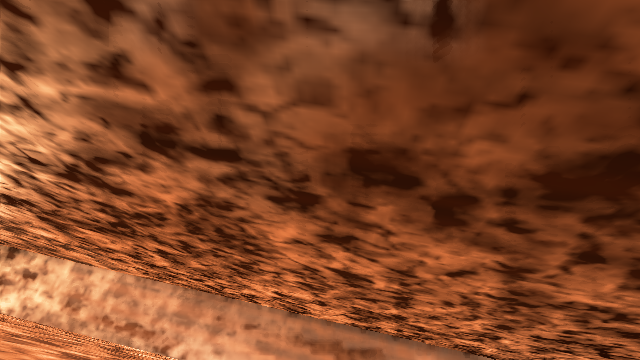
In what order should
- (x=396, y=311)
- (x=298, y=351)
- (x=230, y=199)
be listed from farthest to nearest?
(x=298, y=351), (x=396, y=311), (x=230, y=199)

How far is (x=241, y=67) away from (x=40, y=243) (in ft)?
3.085

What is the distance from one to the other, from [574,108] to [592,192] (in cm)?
8.2

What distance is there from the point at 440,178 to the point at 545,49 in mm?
116

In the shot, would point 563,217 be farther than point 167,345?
No

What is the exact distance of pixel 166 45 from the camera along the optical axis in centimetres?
20.6

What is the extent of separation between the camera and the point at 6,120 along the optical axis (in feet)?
1.107

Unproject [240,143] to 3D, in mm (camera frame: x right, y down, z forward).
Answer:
(-55, -25, 281)

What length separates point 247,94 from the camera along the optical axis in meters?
0.228

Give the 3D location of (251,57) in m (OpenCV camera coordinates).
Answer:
(-0.033, -0.060, 0.199)

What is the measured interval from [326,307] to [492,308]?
0.364 metres

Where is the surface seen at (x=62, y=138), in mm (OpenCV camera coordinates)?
(-217, -35, 344)

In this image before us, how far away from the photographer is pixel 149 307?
39.77 inches

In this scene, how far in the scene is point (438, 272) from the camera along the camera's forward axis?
439 millimetres

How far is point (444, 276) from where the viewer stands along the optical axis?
447 millimetres

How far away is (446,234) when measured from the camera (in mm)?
341

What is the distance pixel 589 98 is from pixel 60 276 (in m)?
1.218

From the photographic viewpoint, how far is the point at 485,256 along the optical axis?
0.366 m

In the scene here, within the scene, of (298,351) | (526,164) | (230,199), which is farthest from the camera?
(298,351)

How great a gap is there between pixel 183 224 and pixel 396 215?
0.941ft

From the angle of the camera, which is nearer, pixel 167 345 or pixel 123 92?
pixel 123 92

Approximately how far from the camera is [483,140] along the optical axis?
216 mm
